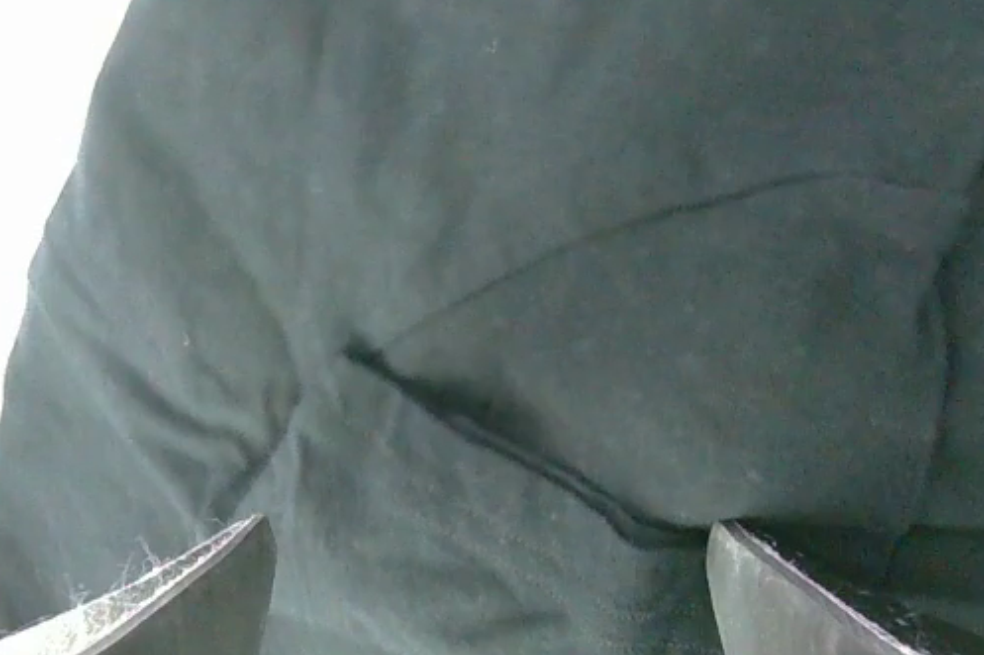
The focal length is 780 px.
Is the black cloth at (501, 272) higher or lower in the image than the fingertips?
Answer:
higher
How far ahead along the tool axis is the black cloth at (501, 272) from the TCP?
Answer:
4 centimeters
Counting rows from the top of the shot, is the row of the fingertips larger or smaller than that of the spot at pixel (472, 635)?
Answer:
smaller
